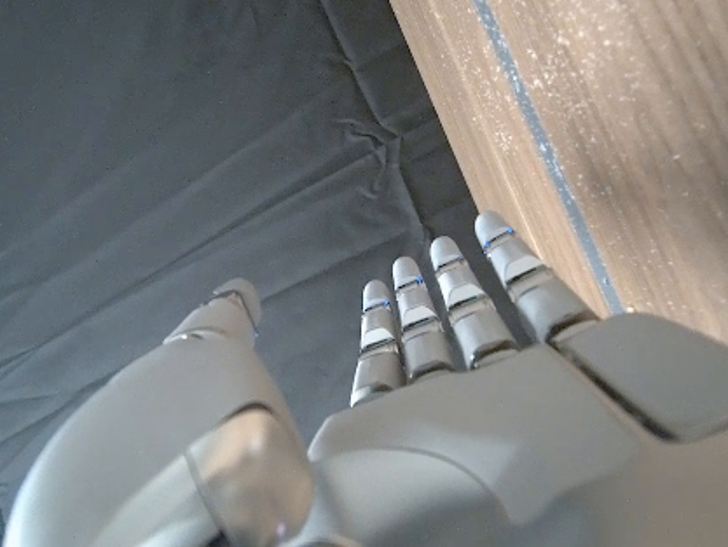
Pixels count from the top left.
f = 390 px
At which pixel can you see a desk, and how far away, in millimeters?
Answer: x=721, y=110, 110 mm
Depth to the dark curtain at x=163, y=145, please.
Answer: 583 mm.
From this vantage point, how far off is the spot at x=185, y=201?
Answer: 569 mm.
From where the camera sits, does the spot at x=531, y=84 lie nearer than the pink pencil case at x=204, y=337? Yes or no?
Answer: Can't see any pink pencil case.
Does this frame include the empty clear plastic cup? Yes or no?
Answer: No.
